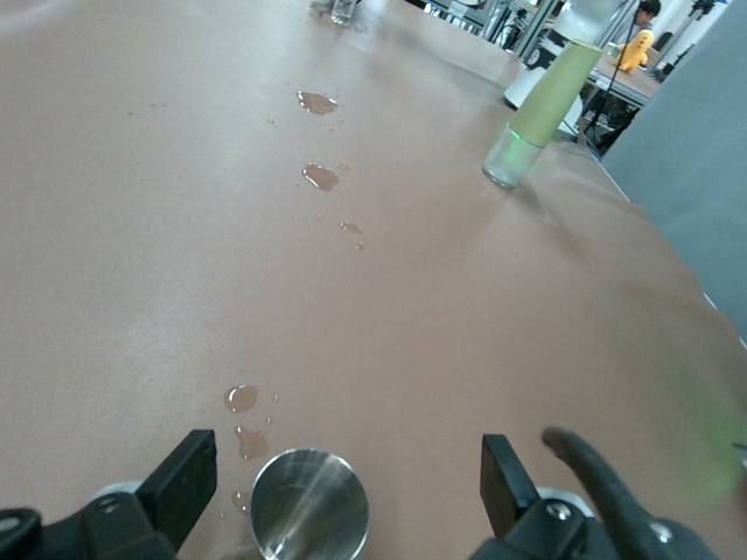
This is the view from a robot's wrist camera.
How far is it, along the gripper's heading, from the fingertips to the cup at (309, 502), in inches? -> 0.9
